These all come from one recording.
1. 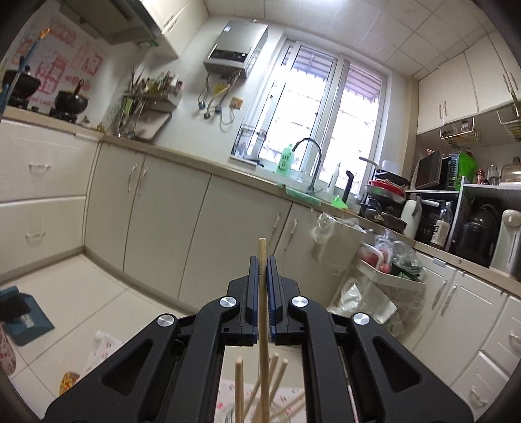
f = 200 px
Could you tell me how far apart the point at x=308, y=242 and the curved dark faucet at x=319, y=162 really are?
That's roughly 70.4 centimetres.
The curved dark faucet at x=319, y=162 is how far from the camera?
About 134.7 centimetres.
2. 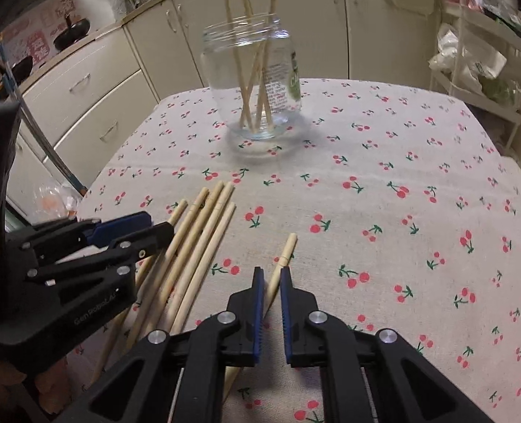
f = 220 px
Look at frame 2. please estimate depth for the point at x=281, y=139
Depth: 20.3 centimetres.
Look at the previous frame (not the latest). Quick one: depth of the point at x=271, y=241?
It's about 89.4 centimetres away.
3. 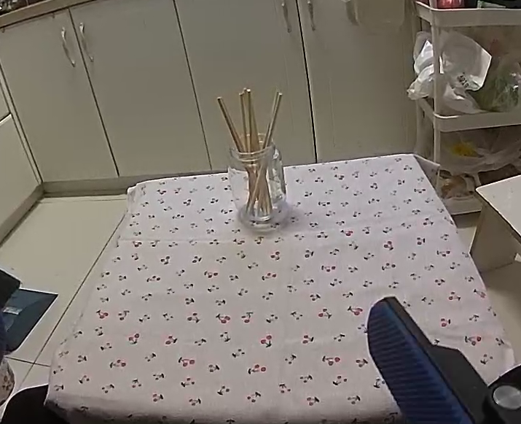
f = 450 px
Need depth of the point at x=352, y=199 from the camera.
Estimated at 70.0 centimetres.
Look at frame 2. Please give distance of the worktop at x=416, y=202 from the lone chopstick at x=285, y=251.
roughly 10.2 centimetres
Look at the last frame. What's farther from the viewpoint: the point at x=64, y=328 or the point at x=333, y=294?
The more distant is the point at x=64, y=328.
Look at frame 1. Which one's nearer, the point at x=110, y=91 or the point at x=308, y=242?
The point at x=308, y=242.
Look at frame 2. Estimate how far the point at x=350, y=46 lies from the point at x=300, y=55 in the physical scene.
Looks like 21.3 centimetres.
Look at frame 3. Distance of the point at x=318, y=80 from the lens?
I'd estimate 132.9 centimetres.
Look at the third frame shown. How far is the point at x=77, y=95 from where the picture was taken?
Around 146.0 centimetres.
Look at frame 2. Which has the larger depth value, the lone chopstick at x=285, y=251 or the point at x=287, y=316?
It would be the lone chopstick at x=285, y=251.
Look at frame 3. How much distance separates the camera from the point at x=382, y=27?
Looks like 111.1 centimetres.
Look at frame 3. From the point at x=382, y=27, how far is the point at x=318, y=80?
Roughly 28.3 centimetres.
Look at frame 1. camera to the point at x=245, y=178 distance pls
About 87.7 centimetres.
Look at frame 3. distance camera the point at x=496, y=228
That's 97.0 centimetres.
